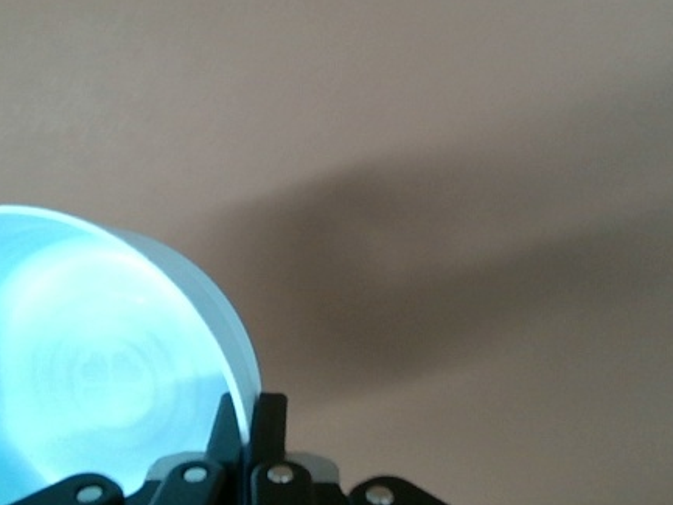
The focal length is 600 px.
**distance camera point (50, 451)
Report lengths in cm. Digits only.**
19.0

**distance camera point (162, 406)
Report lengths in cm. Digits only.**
18.7

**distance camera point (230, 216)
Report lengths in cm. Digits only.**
32.7

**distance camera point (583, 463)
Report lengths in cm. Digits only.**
36.3

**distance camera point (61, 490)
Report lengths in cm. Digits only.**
11.1

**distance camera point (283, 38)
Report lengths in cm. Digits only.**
30.8

